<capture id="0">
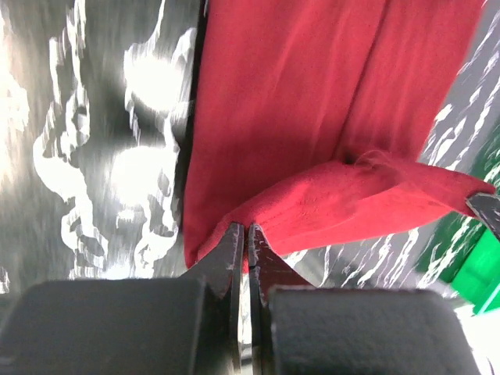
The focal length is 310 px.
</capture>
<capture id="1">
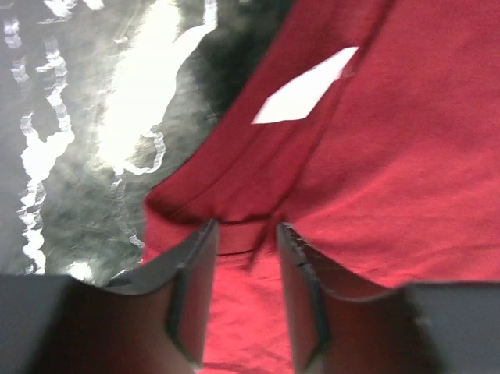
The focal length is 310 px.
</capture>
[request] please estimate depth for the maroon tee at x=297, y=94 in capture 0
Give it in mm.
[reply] 209
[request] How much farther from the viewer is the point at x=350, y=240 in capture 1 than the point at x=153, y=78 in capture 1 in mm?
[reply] 48
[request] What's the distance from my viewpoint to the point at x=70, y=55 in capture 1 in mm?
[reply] 109
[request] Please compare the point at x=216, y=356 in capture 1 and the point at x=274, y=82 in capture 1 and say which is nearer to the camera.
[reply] point at x=274, y=82 in capture 1
